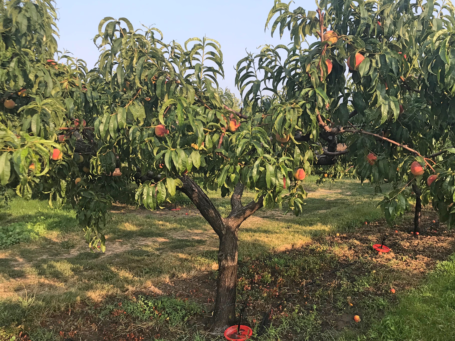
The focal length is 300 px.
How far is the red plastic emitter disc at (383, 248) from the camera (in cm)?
645.7
